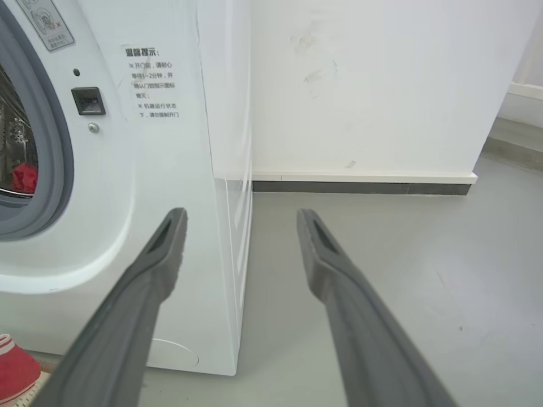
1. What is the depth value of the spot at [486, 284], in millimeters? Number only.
682
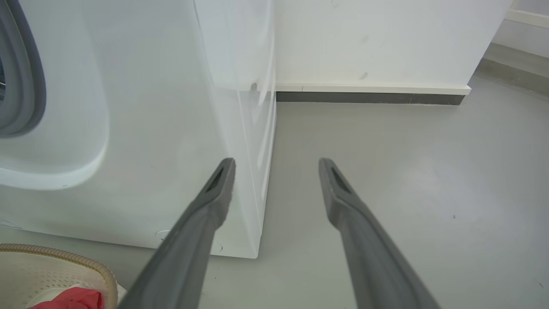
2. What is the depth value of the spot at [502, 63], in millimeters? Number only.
899
